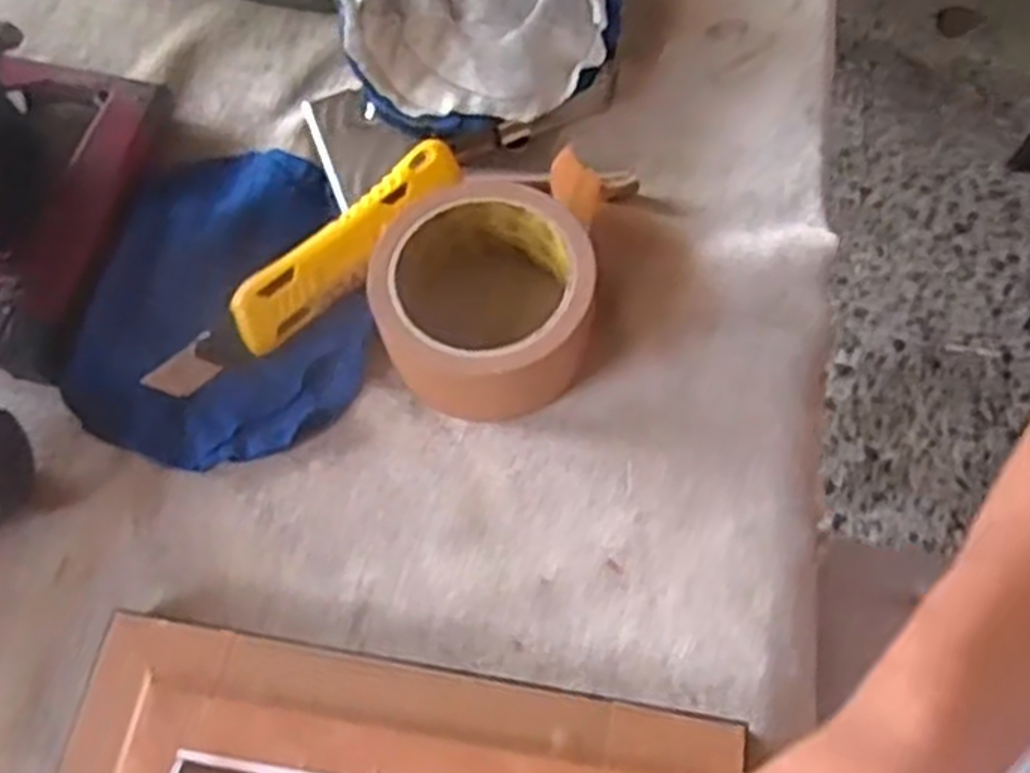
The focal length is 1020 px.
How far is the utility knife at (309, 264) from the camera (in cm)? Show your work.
Edge pixels: (165, 392), (457, 161)
Real size across the line of sight ≈ 17.2 cm
Apparent size = sqrt((457 - 165)^2 + (392 - 161)^2) = 372 px
Depth = focal length * real size / apparent size = 1020 * 17.2 / 372 = 47.2 cm
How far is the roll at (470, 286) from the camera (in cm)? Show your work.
Edge pixels: (487, 173), (489, 423)
Real size across the line of sight ≈ 11.3 cm
Apparent size = sqrt((489 - 487)^2 + (423 - 173)^2) = 250 px
Depth = focal length * real size / apparent size = 1020 * 11.3 / 250 = 46.1 cm
